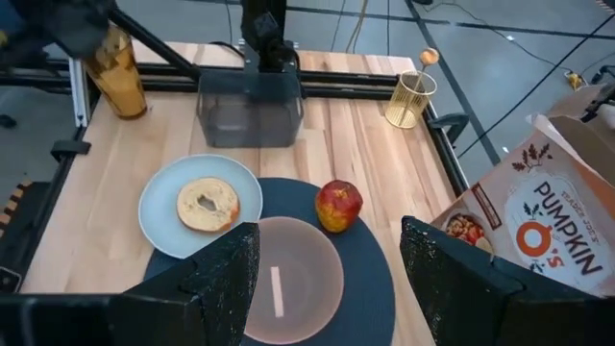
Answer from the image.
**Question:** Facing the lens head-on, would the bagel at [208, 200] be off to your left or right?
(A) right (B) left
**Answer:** (A)

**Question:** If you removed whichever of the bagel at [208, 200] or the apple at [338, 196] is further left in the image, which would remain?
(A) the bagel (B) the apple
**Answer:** (B)

